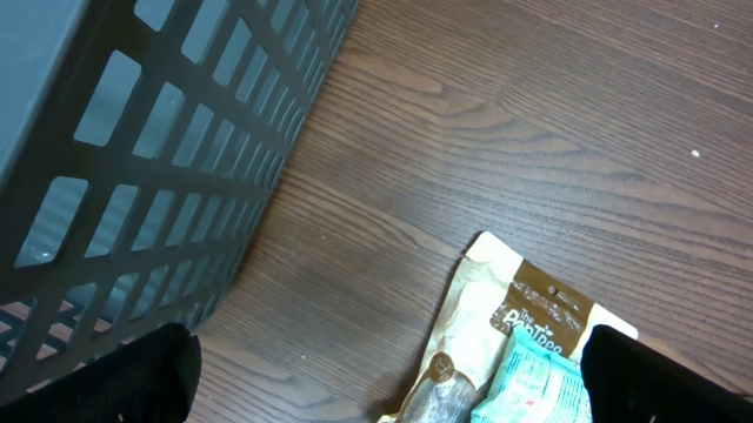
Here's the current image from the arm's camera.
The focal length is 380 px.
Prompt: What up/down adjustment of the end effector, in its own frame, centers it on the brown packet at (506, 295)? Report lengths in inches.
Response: down 4.9 inches

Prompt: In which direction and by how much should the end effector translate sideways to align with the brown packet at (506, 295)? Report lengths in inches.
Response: right 4.1 inches

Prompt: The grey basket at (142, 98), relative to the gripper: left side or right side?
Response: left

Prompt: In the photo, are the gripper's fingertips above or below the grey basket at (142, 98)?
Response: below

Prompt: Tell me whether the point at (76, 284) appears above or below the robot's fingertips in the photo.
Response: above

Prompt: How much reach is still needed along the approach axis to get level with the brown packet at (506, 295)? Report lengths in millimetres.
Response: about 178 millimetres

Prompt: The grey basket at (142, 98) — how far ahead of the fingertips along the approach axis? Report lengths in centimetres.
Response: about 4.7 centimetres

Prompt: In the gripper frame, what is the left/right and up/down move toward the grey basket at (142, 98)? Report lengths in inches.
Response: left 2.7 inches, up 2.1 inches

